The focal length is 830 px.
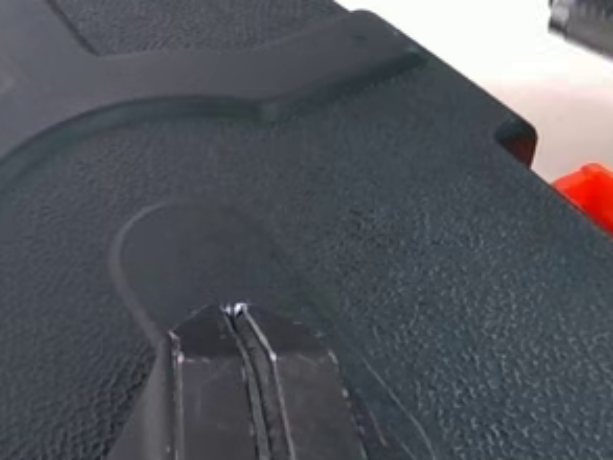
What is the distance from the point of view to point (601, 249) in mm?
132

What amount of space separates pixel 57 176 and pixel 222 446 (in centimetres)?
7.4

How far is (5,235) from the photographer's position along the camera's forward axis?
11.6cm

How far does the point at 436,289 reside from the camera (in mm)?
121

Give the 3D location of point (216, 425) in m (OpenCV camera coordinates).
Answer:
(-0.007, 0.016, 0.066)

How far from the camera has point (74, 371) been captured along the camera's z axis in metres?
0.104

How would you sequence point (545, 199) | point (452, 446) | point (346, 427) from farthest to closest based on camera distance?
point (545, 199)
point (452, 446)
point (346, 427)

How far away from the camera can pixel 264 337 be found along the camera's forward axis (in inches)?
3.29

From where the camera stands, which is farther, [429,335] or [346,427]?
[429,335]

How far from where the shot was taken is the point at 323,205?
129 mm

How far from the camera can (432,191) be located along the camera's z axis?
0.135 m

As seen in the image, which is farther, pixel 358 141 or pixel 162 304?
pixel 358 141

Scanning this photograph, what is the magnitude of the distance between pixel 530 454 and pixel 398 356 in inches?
0.79

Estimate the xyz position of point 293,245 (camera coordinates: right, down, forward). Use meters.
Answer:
(-0.002, 0.002, 0.123)

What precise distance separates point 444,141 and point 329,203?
0.086ft

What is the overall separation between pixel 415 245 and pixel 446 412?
0.092 ft

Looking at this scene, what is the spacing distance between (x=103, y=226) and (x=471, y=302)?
5.4 centimetres

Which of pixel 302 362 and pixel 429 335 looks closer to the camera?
pixel 302 362

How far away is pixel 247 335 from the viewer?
8.5cm

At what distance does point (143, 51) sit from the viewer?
15.1 centimetres

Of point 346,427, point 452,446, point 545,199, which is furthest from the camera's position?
point 545,199

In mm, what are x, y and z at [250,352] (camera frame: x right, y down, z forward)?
(-6, 12, 80)

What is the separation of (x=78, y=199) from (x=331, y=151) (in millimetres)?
42
